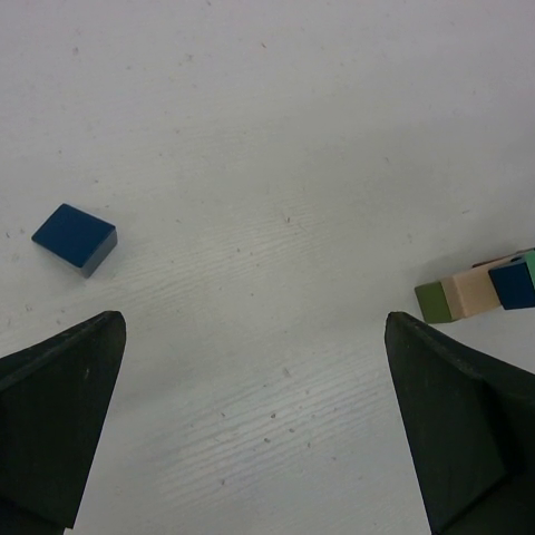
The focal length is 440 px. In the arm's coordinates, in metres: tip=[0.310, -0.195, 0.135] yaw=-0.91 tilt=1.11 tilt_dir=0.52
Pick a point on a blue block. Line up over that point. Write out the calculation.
Blue block: at (78, 236)
Going straight down, the gripper lands at: (198, 361)
Gap right in the picture ≈ -0.074 m
Gap up in the picture ≈ 0.065 m
Picture right, in the arm's axes = (cos(yaw), sin(yaw)) = (cos(-0.91), sin(-0.91)) = (0.614, -0.790)
Picture up, in the arm's axes = (-sin(yaw), cos(yaw)) = (0.790, 0.614)
Move = gap right · picture right + gap up · picture up = -0.074 · (0.614, -0.790) + 0.065 · (0.790, 0.614) = (0.006, 0.098) m
Goal = tip + move = (0.310, -0.195) + (0.006, 0.098) = (0.316, -0.097) m
Distance to move = √(0.006² + 0.098²) = 0.098 m
Lined up to begin with (within 0.02 m)? 0.098 ≥ 0.02, so no
